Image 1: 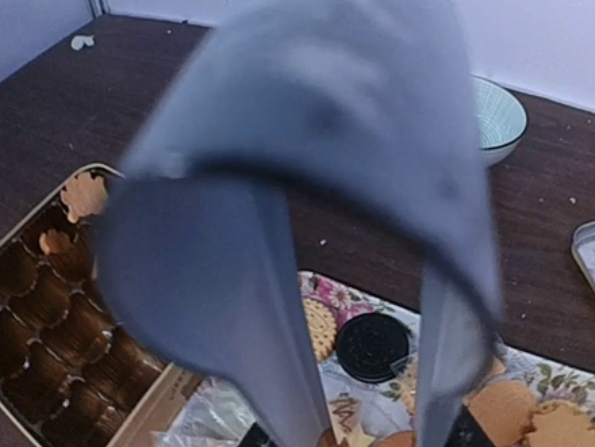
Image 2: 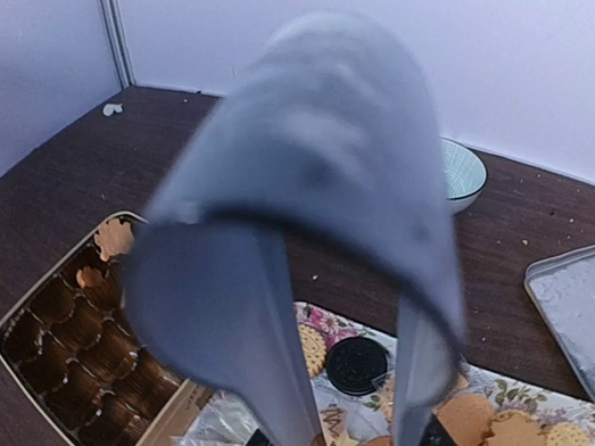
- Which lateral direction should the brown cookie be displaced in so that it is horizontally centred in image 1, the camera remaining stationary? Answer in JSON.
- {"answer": "left"}
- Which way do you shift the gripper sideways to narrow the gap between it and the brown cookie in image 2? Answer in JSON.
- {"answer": "right"}
